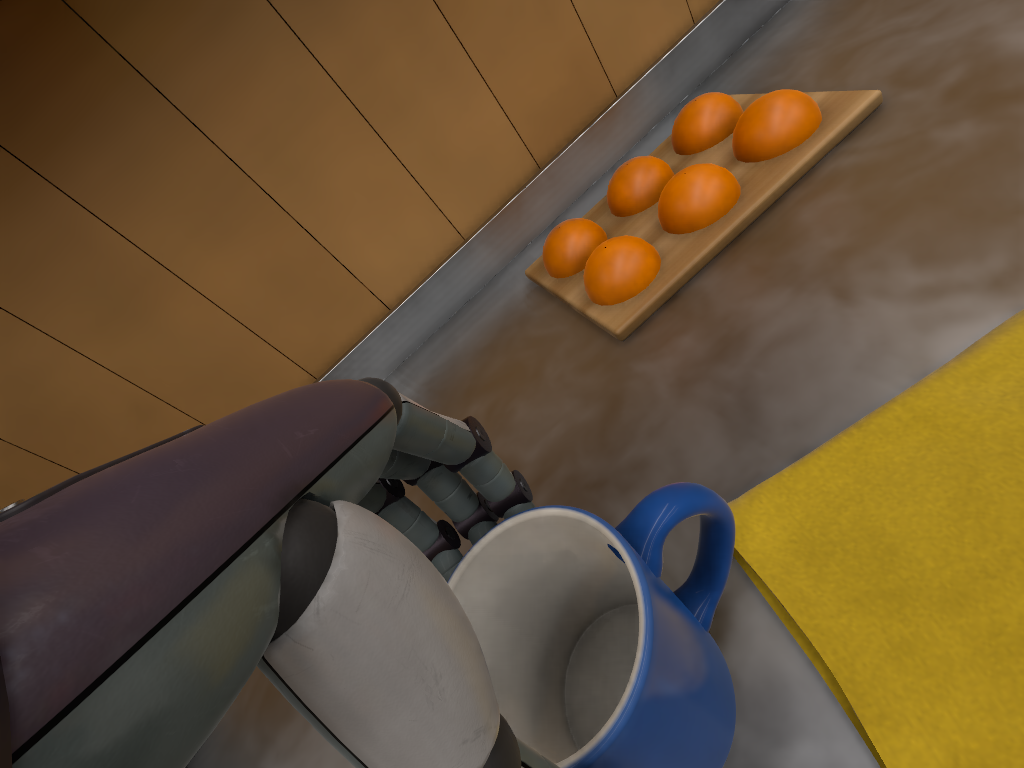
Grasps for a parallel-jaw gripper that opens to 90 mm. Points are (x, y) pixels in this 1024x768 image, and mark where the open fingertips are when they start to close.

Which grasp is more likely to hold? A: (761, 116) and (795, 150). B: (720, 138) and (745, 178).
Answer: A

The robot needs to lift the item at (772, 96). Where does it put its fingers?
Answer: [[725, 146], [828, 118]]

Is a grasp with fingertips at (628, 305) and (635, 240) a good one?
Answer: Yes

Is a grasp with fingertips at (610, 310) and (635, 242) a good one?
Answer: Yes

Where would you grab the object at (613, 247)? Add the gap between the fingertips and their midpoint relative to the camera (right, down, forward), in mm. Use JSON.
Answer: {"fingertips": [[578, 291], [662, 243]], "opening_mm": 86, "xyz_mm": [99, -107, 457]}

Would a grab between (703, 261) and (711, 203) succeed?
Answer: No

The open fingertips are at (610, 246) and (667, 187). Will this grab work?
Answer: No

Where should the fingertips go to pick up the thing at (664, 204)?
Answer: [[651, 222], [747, 186]]

